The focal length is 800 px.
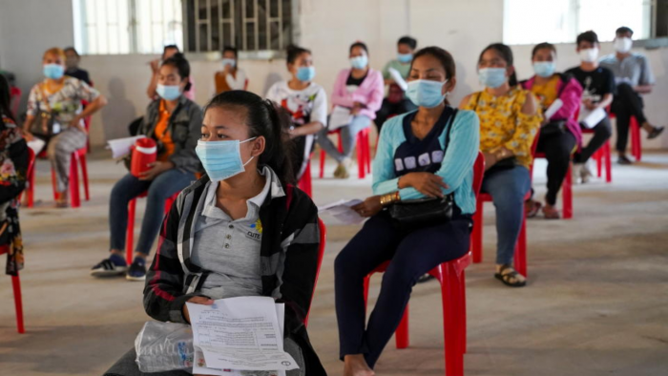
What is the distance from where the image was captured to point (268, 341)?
173 centimetres

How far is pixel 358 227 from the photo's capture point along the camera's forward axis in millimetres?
5176

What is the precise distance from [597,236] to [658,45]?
490 centimetres

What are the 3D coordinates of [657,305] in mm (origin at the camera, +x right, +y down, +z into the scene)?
(1382, 504, 3412)

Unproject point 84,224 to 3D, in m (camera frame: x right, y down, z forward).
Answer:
(-1.68, 0.25, 5.38)

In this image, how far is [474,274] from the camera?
3.97 m

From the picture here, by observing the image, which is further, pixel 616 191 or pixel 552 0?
pixel 552 0

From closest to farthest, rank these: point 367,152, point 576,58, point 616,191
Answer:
1. point 616,191
2. point 367,152
3. point 576,58

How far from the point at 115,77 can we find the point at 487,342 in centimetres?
797

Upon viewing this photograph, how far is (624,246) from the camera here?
448 centimetres

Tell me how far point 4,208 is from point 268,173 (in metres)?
1.57

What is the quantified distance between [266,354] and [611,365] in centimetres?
154

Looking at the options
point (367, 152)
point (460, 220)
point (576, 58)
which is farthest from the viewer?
point (576, 58)

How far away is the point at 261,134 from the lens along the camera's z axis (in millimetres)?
2051

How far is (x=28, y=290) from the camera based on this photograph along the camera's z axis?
3.80 meters

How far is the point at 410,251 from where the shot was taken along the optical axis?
2.63 meters

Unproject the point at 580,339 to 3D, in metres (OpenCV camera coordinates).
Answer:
(0.93, 0.57, 3.02)

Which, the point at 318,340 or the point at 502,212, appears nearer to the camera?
the point at 318,340

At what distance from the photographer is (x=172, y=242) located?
1.97m

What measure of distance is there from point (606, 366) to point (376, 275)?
4.95 feet

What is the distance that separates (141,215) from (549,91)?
9.53ft

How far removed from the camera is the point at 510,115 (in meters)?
3.98
